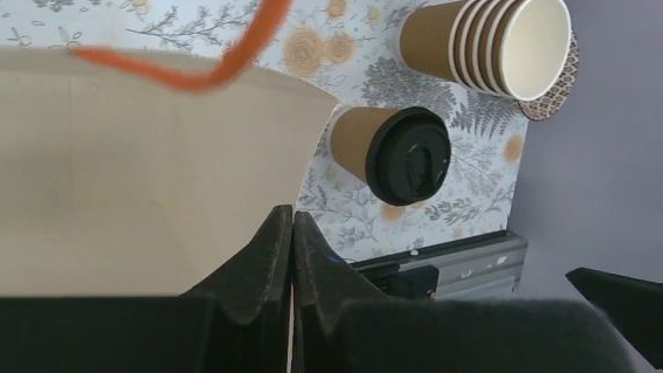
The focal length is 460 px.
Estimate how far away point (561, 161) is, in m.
0.65
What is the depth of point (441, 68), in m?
0.42
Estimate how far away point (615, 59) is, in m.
0.58
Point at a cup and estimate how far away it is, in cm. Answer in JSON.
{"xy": [530, 45], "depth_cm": 37.2}
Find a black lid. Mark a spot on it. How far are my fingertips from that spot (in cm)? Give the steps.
Where the fingertips would meet: pixel (291, 221), depth ≈ 14.9 cm
Black lid: pixel (407, 160), depth ≈ 39.0 cm
Ahead = object depth - fingertip depth = 39.0 - 14.9 = 24.1 cm
Right of the fingertips ≈ 9.6 cm
Down from the fingertips ≈ -2.2 cm
Total distance = √(ahead² + right² + down²) = √(24.1² + 9.6² + (-2.2)²) = 26.0 cm
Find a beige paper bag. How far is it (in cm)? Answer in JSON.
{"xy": [85, 179], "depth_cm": 36.2}
